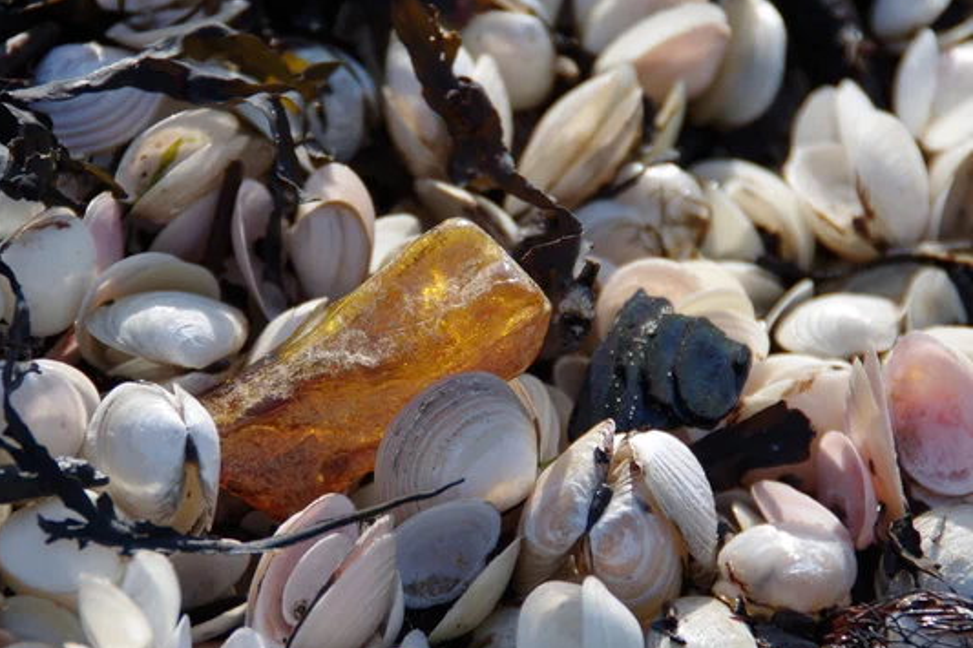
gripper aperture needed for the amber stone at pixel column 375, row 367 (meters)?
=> 0.015
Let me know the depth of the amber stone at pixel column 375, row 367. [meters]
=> 0.225
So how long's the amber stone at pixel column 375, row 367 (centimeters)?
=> 4.5
